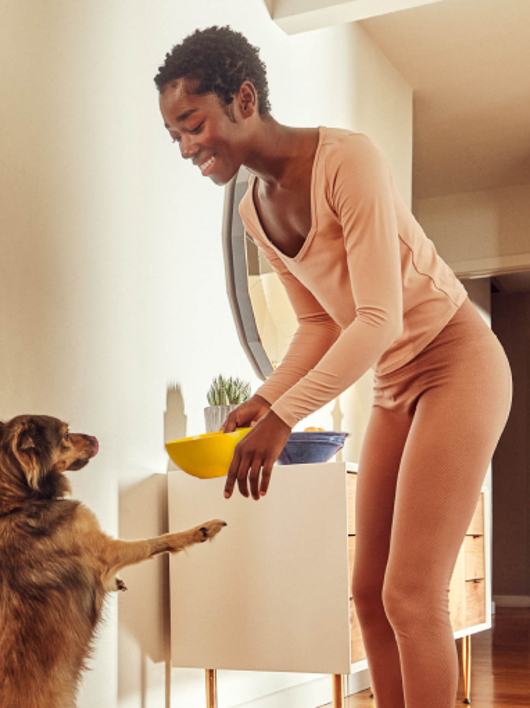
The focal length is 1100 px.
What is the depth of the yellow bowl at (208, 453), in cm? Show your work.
Opposite edges: (165, 443), (250, 430)
Actual size ≈ 15.4 cm
Size in pixels = √((250 - 165)² + (443 - 430)²) = 86 px
Depth = focal length · actual size / size in pixels = 1100 · 15.4 / 86 = 197.0 cm
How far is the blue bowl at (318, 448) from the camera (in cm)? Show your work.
Opposite edges: (279, 460), (348, 434)
Actual size ≈ 17.7 cm
Size in pixels = √((348 - 279)² + (460 - 434)²) = 74 px
Depth = focal length · actual size / size in pixels = 1100 · 17.7 / 74 = 263.1 cm
